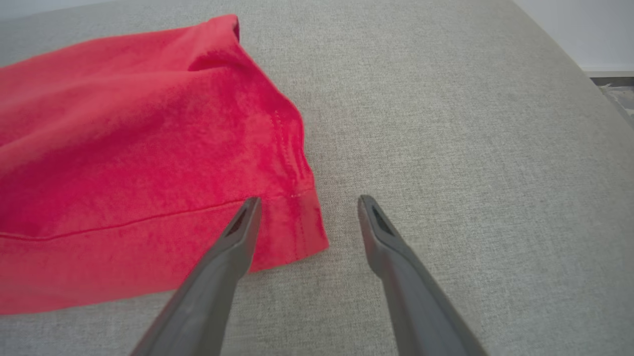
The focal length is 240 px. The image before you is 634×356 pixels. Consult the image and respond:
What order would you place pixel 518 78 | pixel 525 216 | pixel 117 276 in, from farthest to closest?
pixel 518 78
pixel 525 216
pixel 117 276

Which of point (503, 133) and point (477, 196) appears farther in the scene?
point (503, 133)

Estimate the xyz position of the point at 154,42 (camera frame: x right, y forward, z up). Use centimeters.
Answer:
(-9.9, 14.3, 9.3)

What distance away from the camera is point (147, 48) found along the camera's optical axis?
5.62 inches

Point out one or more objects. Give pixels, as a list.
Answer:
- garment [149,149]

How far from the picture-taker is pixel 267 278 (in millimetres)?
127

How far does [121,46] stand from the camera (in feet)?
0.464

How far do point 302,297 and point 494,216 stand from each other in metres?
0.122

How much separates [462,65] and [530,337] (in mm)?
201

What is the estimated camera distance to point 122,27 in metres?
0.218

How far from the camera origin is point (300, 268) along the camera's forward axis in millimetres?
129

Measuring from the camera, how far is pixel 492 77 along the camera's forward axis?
0.196 meters

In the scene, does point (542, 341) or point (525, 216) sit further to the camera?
point (525, 216)

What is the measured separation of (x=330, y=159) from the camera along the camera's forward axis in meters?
0.153

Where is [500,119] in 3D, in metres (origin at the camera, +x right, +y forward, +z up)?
(0.134, 0.175, 0.056)

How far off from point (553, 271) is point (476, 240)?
0.046m

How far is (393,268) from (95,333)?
14.8 cm

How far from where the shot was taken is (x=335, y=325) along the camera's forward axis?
121 mm
